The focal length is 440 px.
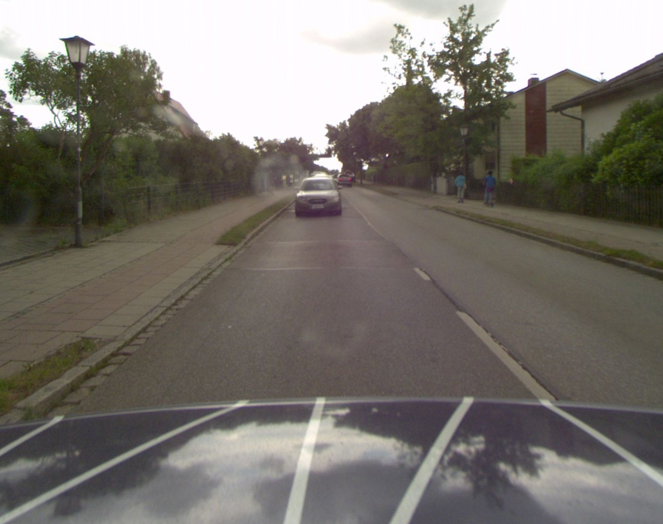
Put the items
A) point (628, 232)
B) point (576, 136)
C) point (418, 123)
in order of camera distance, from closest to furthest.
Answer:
point (628, 232), point (418, 123), point (576, 136)

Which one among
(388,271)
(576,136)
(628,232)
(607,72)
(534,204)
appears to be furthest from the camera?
(607,72)

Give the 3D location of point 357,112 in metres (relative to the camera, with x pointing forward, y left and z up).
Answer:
(60.24, -3.67, 21.61)

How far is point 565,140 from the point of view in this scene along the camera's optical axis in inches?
1201

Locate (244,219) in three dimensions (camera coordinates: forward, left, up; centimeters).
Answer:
(1505, 304, 151)

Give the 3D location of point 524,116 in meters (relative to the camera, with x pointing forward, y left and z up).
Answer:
(30.19, -13.80, 10.37)

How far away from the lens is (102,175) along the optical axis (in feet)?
40.8

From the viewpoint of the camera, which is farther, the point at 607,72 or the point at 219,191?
the point at 607,72

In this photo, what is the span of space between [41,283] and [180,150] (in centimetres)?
1224

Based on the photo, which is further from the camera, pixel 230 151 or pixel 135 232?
pixel 230 151

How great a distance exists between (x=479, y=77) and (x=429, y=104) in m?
4.35

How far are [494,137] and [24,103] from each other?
29.8 meters

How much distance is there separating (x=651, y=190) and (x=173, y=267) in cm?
1117

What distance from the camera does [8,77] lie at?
36.4 ft

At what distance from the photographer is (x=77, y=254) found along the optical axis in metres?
8.75

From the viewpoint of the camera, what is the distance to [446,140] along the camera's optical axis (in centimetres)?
2881

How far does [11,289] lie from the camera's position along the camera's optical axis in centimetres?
634

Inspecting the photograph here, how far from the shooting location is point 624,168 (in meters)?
11.3

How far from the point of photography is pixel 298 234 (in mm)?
12208

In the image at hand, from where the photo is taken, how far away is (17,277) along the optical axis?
7019 mm

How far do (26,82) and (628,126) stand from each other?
16.7 metres

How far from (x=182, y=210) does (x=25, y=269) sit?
27.7 ft

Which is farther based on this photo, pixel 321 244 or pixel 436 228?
pixel 436 228
